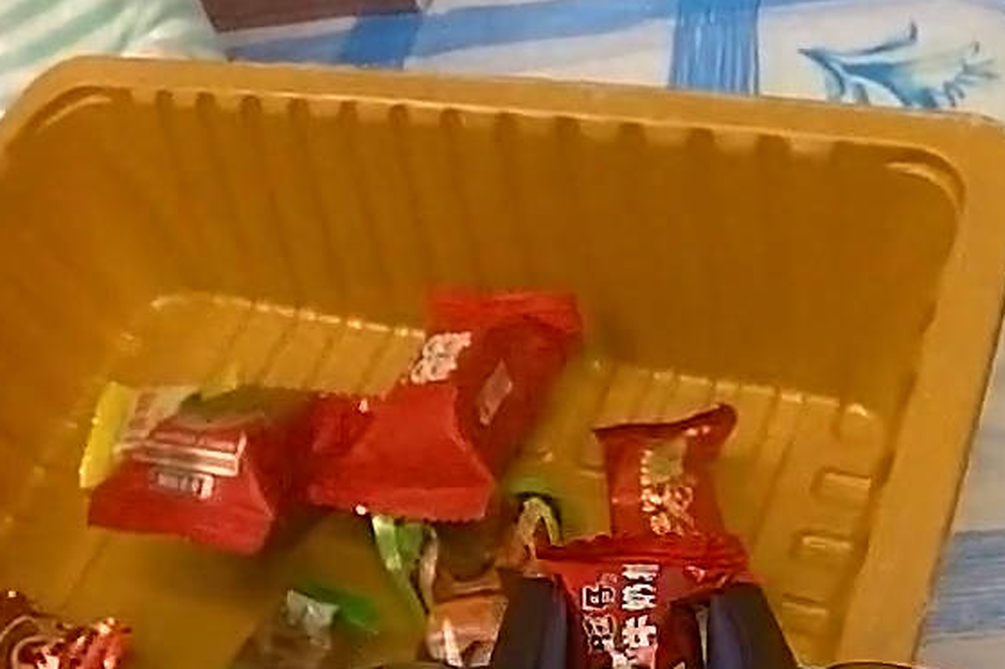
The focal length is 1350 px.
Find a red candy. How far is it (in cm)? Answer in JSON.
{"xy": [434, 448], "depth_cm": 28.2}
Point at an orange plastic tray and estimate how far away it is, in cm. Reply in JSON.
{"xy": [153, 222], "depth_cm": 36.6}
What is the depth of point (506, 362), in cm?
29.7
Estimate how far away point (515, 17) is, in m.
0.452
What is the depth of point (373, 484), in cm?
28.6
